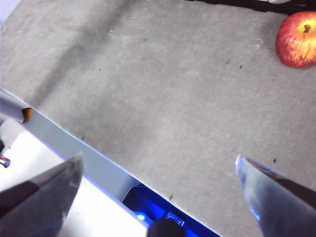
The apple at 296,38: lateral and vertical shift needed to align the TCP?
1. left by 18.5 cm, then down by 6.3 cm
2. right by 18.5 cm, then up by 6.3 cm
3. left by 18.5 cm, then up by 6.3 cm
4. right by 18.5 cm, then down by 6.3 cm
2

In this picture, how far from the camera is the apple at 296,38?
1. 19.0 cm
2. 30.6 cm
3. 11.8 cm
2

